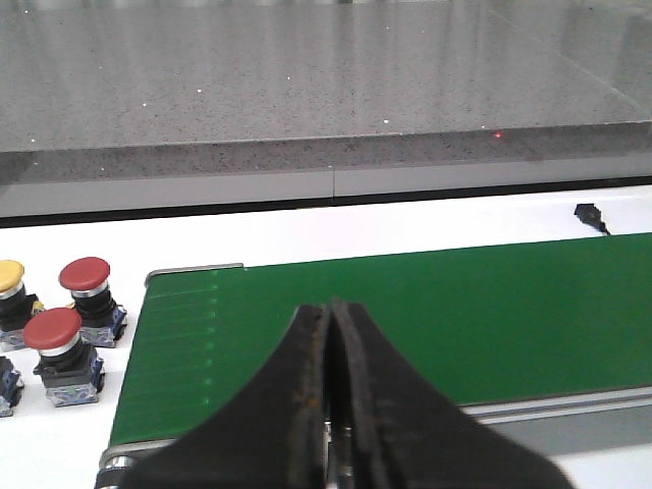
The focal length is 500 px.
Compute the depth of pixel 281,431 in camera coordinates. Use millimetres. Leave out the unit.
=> 66
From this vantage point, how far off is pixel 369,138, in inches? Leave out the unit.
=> 22.2
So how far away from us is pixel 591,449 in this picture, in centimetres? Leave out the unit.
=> 36.0
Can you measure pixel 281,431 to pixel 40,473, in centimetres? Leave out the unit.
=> 37.1
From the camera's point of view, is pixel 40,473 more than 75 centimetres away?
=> no
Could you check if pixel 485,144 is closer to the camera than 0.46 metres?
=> no
